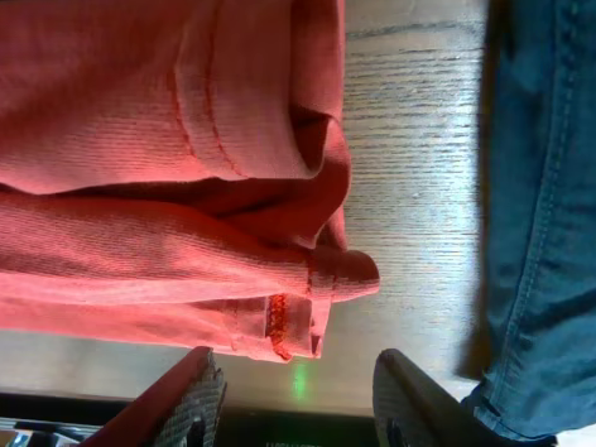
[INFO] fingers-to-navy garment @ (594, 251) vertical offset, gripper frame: Up 2.5 cm.
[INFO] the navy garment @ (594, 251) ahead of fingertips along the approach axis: 1.1 cm.
